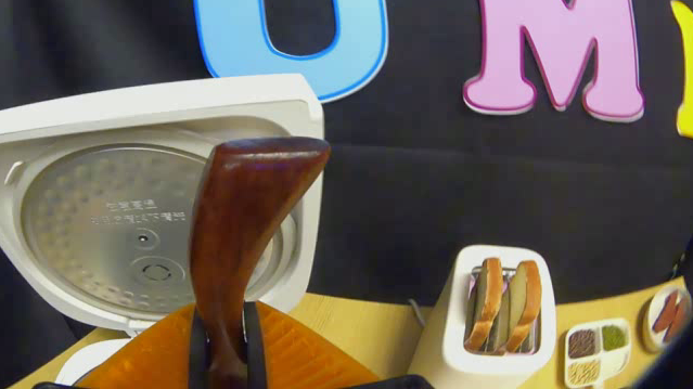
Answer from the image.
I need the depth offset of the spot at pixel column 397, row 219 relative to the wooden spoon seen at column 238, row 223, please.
That's about 48.8 cm.
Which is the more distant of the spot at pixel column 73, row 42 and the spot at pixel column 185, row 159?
The spot at pixel column 73, row 42 is the more distant one.
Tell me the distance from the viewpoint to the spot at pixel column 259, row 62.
Estimated at 46.9 cm.
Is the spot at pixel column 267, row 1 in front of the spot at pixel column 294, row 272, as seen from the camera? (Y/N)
N
